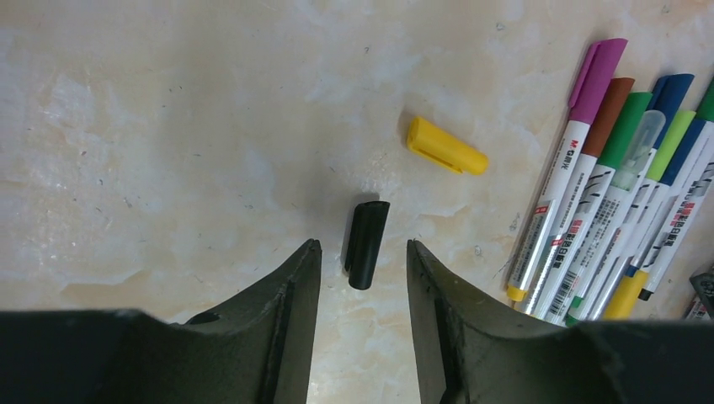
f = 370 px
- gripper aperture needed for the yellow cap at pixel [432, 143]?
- 1.4 cm
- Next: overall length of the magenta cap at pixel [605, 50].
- 4.0 cm
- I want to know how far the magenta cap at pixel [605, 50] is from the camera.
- 17.1 cm
